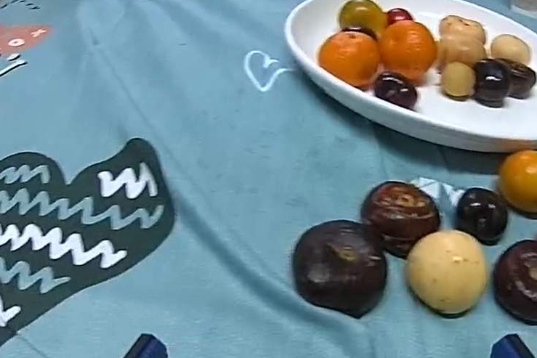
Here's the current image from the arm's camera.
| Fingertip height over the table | 0.053 m |
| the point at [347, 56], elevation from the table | 0.031 m |
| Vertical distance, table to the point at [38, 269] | 0.000 m |
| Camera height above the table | 0.173 m |
